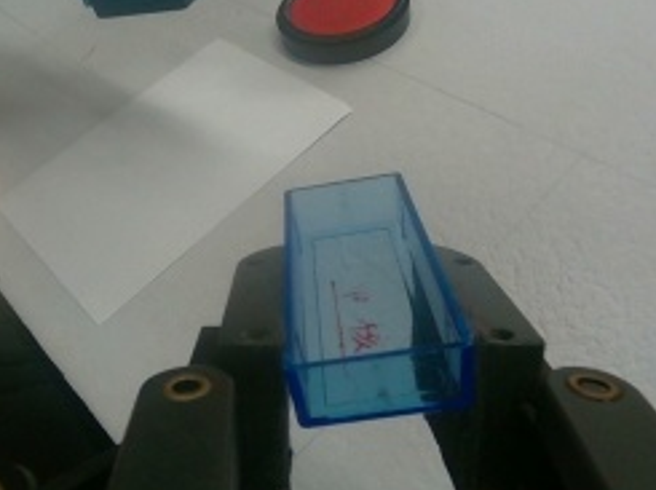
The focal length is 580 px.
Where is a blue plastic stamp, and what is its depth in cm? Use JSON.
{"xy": [378, 336], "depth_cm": 8.2}
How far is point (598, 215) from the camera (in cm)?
21.2
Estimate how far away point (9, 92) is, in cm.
33.5
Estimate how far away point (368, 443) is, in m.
0.182
